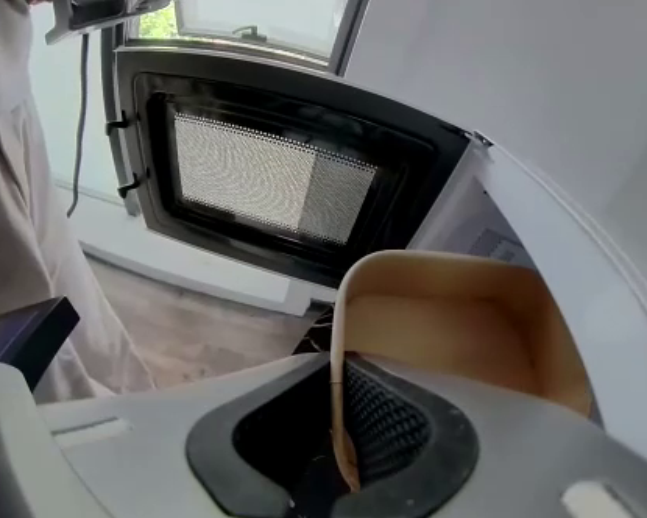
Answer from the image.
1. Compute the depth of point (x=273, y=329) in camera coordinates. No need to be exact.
98 cm
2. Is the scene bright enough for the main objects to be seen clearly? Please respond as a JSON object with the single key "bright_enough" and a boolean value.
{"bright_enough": true}
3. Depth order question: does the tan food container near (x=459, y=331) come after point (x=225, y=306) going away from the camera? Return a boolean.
False
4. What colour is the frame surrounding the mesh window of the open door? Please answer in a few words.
Black
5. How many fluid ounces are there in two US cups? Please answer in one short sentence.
There are 16 US fluid ounces in two US cups.
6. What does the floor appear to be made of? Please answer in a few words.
Wood or wood-effect laminate
